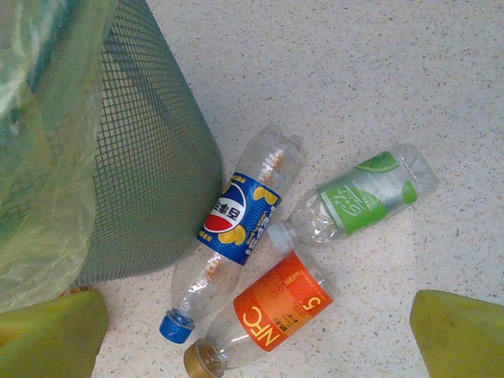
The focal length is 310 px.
If the image were rotated 90 degrees counterclockwise, would the blue-label bottle located at (236, 216) be above or below the green-label bottle located at (366, 197)?
a) below b) above
a) below
If the camera were rotated 180 degrees about its viewing axis, would the green-label bottle located at (366, 197) appear to the left of the gripper?
a) yes b) no
a) yes
